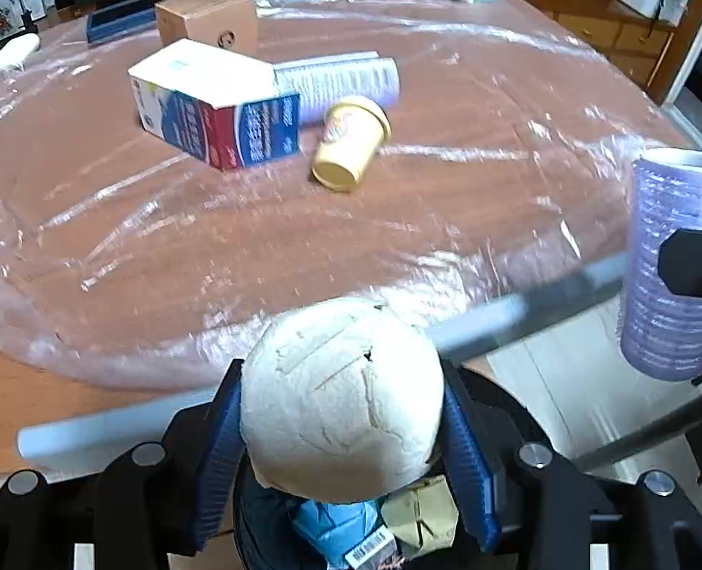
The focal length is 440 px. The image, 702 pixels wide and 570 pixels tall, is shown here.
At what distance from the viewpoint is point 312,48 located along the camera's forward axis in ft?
1.010

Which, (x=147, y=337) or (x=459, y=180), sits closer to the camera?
(x=147, y=337)

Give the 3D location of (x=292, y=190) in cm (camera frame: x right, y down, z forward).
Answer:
(-3.0, -4.9, 22.4)

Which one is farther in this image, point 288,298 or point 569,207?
point 569,207

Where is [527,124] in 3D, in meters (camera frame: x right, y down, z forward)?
(0.124, -0.111, 0.273)

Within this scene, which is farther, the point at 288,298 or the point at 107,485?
the point at 288,298

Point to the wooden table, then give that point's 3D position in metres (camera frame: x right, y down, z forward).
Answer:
[130, 231], at (-0.112, -0.026, 0.202)

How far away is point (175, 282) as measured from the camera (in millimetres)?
189

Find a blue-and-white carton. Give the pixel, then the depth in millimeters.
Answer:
[216,110], 194 millimeters

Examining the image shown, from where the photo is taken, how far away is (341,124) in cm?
21.2

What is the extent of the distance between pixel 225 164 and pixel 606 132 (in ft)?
0.907

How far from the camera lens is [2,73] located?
0.288m

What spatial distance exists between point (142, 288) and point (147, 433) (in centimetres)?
7.5

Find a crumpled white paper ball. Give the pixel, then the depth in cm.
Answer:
(341, 399), 9.8 cm

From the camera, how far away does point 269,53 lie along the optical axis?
302 mm

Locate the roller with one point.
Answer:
(667, 326)

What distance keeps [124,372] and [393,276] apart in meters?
0.126

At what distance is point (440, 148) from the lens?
25.0 centimetres

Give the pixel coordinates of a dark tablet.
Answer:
(152,7)

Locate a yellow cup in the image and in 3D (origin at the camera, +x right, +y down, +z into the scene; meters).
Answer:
(349,142), at (0.000, -0.070, 0.209)

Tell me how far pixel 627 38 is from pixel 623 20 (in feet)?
0.436

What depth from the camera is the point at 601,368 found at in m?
1.041

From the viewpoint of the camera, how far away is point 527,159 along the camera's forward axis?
0.252 m
